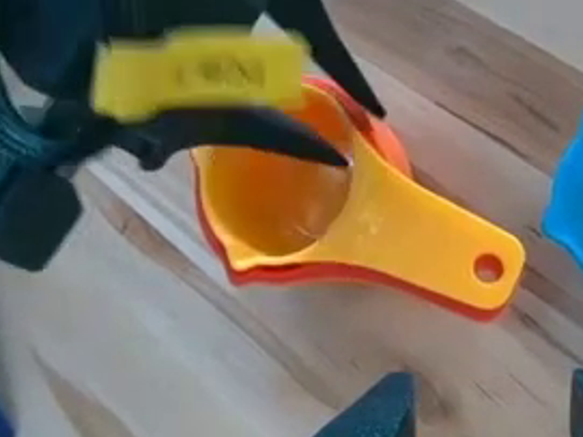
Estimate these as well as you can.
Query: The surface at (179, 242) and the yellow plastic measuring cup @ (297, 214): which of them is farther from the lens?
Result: The surface at (179, 242)
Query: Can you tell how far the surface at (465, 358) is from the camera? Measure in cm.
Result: 28.9 centimetres
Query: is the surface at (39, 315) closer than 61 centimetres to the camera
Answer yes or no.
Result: Yes
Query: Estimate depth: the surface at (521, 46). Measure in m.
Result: 0.297 metres
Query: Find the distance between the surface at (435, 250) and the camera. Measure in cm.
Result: 24.3 centimetres
